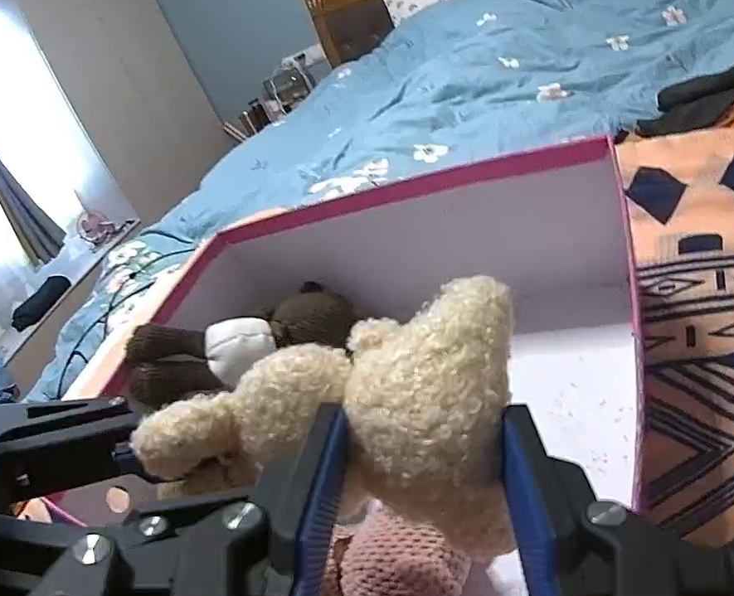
How far into the scene is the point at (2, 394), counting from the camera? Tell me briefly.
Answer: The depth is 1.69 m.
Is the distance from the camera to the point at (475, 118) greater than the distance to the point at (394, 56)?
Answer: no
Range to the point at (206, 35)? Tell me briefly.
Answer: Its depth is about 2.42 m.
